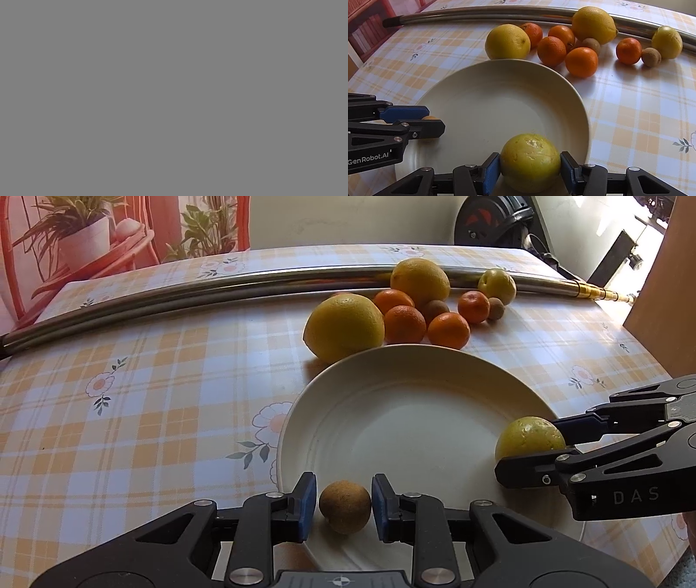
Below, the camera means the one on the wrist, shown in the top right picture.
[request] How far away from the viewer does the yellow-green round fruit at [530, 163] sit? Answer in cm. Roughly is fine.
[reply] Around 12 centimeters.
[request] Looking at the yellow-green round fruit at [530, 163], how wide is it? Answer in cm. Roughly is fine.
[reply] Approximately 4 centimeters.
